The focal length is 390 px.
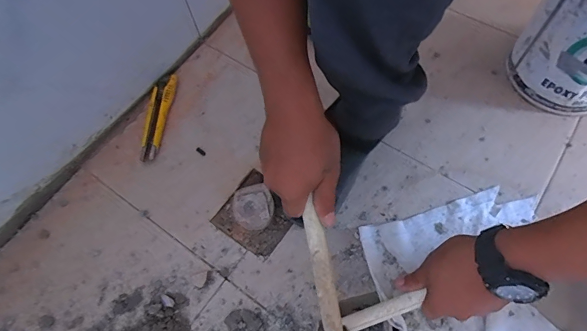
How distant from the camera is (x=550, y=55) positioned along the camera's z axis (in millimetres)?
536

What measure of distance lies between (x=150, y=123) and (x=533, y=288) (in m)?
0.561

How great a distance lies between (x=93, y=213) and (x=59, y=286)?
0.111 meters

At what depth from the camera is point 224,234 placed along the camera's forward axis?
22.03 inches

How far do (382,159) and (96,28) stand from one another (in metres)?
0.443

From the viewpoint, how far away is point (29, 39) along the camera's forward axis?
0.453 metres

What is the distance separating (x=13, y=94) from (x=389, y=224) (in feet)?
1.670

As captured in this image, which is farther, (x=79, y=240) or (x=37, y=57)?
(x=79, y=240)

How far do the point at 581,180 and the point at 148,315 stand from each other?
24.81 inches

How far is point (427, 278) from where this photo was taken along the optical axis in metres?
0.440

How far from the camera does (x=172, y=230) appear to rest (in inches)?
22.37

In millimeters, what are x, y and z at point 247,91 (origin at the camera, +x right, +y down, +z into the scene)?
(-79, -127, 662)

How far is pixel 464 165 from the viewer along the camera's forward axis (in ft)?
1.880

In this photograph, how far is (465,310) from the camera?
0.411m

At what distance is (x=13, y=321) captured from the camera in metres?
0.536

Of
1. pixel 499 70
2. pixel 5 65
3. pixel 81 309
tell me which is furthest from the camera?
pixel 499 70

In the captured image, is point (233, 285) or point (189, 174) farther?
point (189, 174)

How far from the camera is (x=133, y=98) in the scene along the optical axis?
652mm

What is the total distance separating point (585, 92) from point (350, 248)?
1.316 ft

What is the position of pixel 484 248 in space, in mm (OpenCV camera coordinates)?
(186, 81, 375)

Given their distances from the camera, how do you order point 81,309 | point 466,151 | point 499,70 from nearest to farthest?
point 81,309
point 466,151
point 499,70

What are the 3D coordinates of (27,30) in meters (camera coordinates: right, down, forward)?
(-0.307, -0.155, 0.445)
